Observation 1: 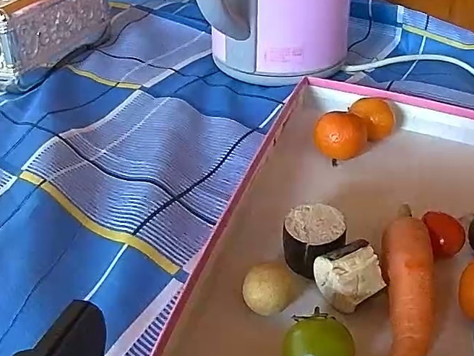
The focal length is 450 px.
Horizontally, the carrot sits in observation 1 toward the right.
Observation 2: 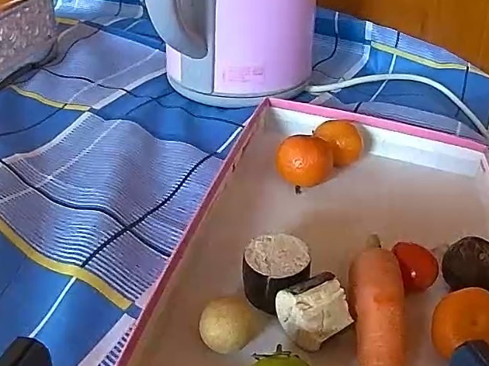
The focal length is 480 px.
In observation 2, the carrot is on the right.
